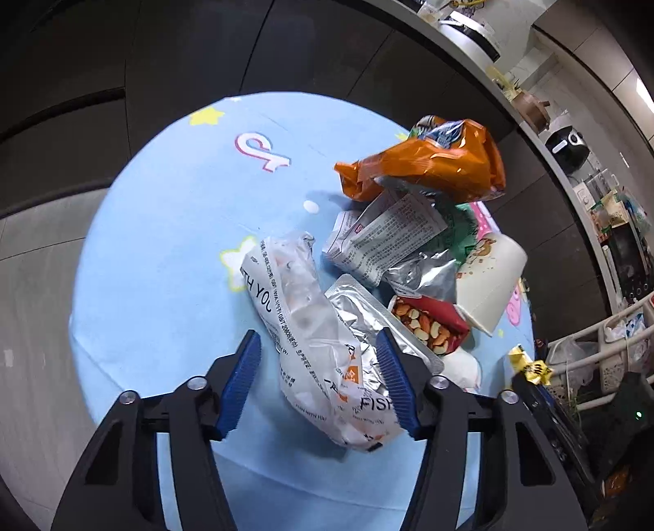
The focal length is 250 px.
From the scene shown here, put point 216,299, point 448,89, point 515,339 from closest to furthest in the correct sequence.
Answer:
point 216,299, point 515,339, point 448,89

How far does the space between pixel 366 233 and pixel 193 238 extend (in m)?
0.11

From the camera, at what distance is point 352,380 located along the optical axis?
118 mm

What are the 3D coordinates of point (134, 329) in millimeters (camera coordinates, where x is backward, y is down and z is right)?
(-110, 31, -105)

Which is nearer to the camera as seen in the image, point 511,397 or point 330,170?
point 511,397

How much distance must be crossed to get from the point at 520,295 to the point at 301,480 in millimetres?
404

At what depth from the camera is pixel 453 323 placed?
6.02 inches

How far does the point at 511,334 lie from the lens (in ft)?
0.86

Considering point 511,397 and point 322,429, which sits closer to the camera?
point 511,397

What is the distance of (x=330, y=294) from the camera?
0.16 meters

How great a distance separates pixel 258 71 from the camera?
0.49 m

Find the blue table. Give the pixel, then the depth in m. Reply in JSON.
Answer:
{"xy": [164, 245], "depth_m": 0.137}

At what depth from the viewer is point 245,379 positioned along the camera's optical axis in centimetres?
9.4

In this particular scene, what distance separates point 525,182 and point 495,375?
1.34 meters

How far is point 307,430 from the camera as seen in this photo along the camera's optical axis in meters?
0.13

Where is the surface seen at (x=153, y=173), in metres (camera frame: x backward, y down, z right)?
(-0.149, -0.078, -0.129)

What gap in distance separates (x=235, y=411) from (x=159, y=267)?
0.10m

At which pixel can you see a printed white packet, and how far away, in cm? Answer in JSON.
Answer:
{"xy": [384, 240], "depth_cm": 15.9}

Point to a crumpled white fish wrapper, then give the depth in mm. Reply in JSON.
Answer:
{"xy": [311, 322], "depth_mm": 117}

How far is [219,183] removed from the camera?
0.17 metres

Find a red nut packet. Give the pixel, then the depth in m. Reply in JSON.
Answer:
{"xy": [428, 322], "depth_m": 0.156}
